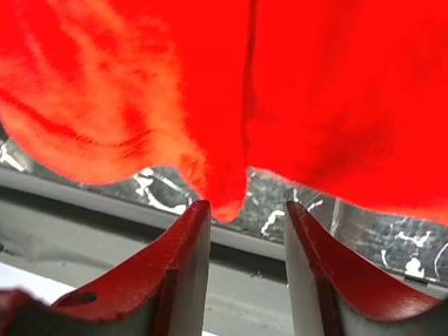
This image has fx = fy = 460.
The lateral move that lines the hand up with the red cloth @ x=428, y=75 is 42 mm to the right.
